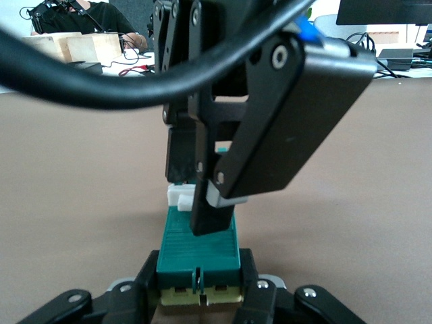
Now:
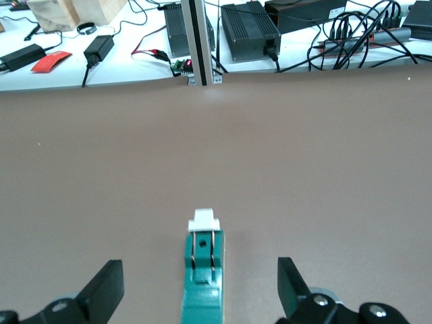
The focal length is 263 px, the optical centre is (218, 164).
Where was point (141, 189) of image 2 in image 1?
[111, 148]
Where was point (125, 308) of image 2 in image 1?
[53, 266]
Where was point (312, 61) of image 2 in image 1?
hidden
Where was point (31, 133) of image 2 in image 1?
out of view
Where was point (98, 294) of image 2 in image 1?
on the gripper
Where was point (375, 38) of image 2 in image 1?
hidden
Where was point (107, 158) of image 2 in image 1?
[73, 129]
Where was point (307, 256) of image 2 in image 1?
[351, 196]
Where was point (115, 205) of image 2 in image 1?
[71, 161]
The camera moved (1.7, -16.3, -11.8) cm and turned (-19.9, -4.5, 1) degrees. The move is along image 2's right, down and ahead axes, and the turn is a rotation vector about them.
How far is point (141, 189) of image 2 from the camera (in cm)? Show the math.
Same point in image 1: (111, 148)
Lens distortion: small
With the camera's turn undone = (111, 148) rotated by (19.9, 4.5, -1) degrees = (126, 54)
Disparity in y = 54 - 189 = -135 px
Pixels from centre = 54 - 164 = -110 px
Depth = (focal length · move down - pixels from centre · move ahead) / disparity = (263 · (-16.3) - (-110) · (-11.8)) / (-135) = (-4286.9 - 1298) / (-135) = -5584.9 / (-135) = 41.4 cm
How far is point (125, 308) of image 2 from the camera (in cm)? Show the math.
Same point in image 1: (53, 266)
Lens distortion: small
With the camera's turn undone = (53, 266) rotated by (19.9, 4.5, -1) degrees = (91, 170)
Disparity in y = 170 - 308 = -138 px
Pixels from centre = 170 - 164 = 6 px
Depth = (focal length · move down - pixels from centre · move ahead) / disparity = (263 · (-16.3) - 6 · (-11.8)) / (-138) = (-4286.9 - (-70.8)) / (-138) = -4216.1 / (-138) = 30.6 cm
